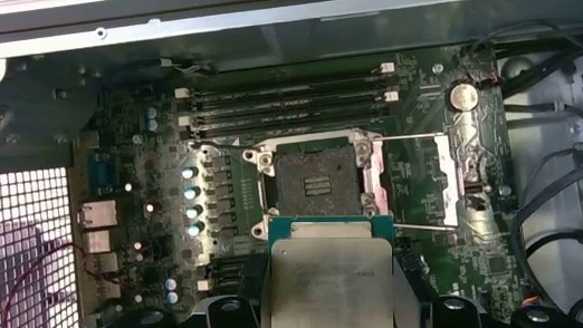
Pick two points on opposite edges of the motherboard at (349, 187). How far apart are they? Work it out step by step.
Actual span ≈ 30.4 cm
Endpoints: (82, 201), (511, 180)
Span in the image = √((511 - 82)² + (201 - 180)²) = 430 px
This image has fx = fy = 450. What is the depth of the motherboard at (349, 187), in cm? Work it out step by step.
Distance = focal length × actual span / span in the image = 450 × 30.4 / 430 = 31.8 cm
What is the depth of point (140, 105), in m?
0.330
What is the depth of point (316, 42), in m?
0.276
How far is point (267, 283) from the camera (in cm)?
14.4
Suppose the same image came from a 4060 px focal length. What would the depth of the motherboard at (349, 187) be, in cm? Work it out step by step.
Distance = focal length × actual span / span in the image = 4060 × 30.4 / 430 = 287.0 cm
